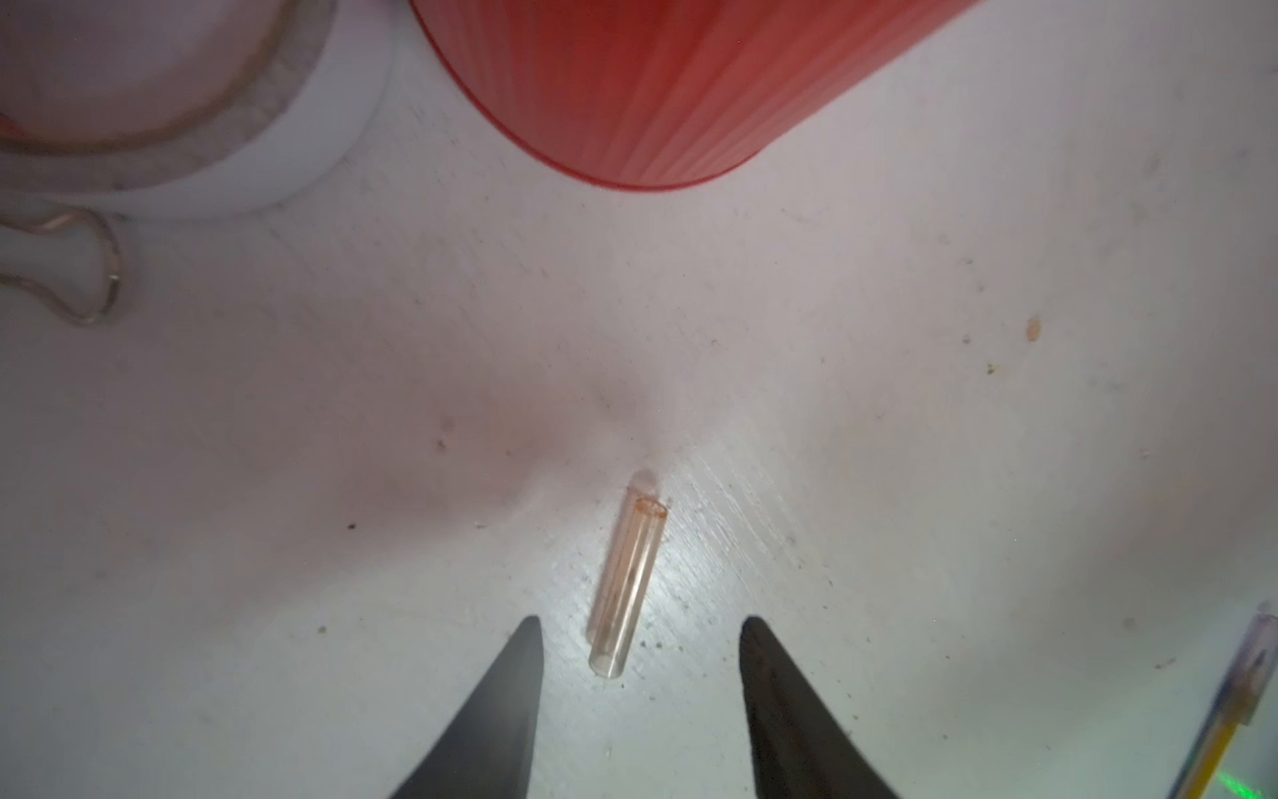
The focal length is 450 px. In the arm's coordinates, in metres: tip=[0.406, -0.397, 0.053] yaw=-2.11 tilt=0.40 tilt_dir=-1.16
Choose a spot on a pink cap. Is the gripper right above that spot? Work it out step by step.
Pink cap: at (625, 581)
Where the gripper would land: (613, 563)
Error right in the image ≈ 0.004 m
Error up in the image ≈ -0.006 m
Image right, in the arm's axes = (cos(yaw), sin(yaw)) = (cos(-2.11), sin(-2.11)) = (-0.513, -0.858)
Image up, in the arm's axes = (-sin(yaw), cos(yaw)) = (0.858, -0.513)
Move = error right × image right + error up × image up = 0.004 × (-0.513, -0.858) + (-0.006) × (0.858, -0.513) = (-0.007, 0.000) m
New position = tip + move = (0.406, -0.397) + (-0.007, 0.000) = (0.399, -0.397) m
Distance to move = √((-0.007)² + 0.000²) = 0.007 m
Lined up (within 0.02 m)? 0.007 < 0.02, so yes
